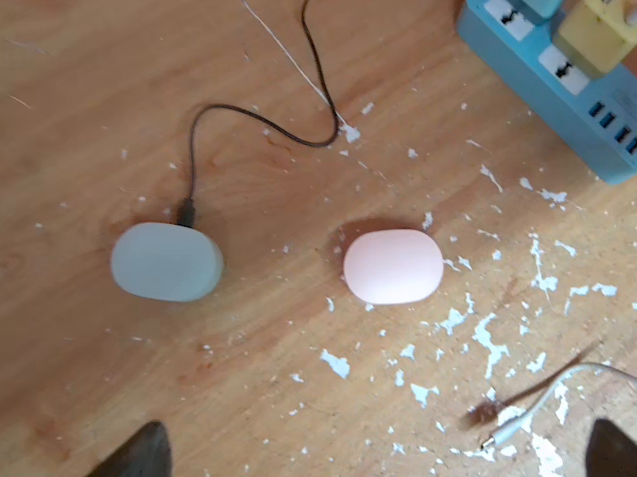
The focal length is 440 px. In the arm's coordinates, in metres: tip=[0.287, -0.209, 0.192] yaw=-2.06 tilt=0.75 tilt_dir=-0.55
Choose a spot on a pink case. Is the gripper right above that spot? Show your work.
Pink case: at (391, 265)
Spot straight below the gripper: (359, 369)
Error right in the picture ≈ 0.018 m
Error up in the picture ≈ 0.056 m
Picture right, in the arm's axes = (cos(yaw), sin(yaw)) = (cos(-2.06), sin(-2.06)) = (-0.470, -0.883)
Picture up, in the arm's axes = (-sin(yaw), cos(yaw)) = (0.883, -0.470)
Move = error right * picture right + error up * picture up = 0.018 * (-0.470, -0.883) + 0.056 * (0.883, -0.470) = (0.041, -0.042) m
Goal = tip + move = (0.287, -0.209) + (0.041, -0.042) = (0.328, -0.251) m
Length of the move = sqrt(0.041^2 + (-0.042)^2) = 0.059 m
Lined up (within 0.02 m)? 0.059 >= 0.02, so no
